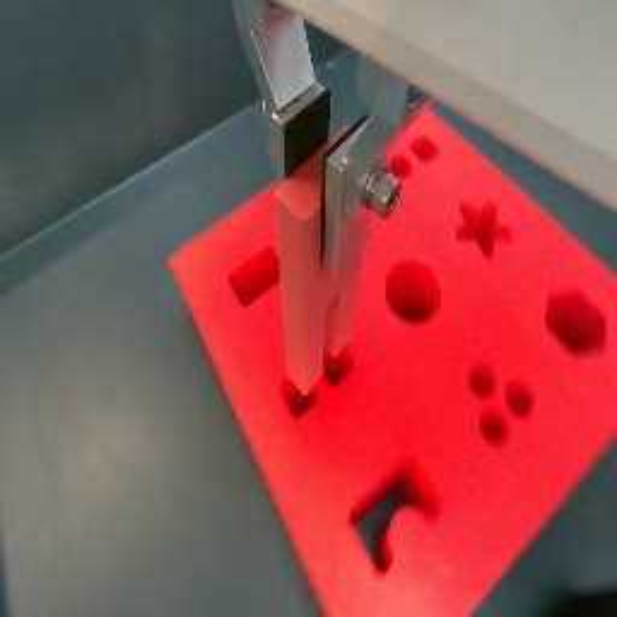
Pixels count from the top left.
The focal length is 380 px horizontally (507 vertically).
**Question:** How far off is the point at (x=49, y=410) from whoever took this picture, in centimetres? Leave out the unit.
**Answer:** 27.5

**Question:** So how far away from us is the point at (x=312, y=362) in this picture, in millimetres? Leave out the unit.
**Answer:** 188

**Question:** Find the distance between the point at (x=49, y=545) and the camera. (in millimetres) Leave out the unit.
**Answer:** 236

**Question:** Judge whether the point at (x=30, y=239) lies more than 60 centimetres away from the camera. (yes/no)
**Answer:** No

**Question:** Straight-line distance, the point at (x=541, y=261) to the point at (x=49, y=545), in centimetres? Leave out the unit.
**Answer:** 34.3

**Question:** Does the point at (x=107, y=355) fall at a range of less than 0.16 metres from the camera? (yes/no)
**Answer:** No

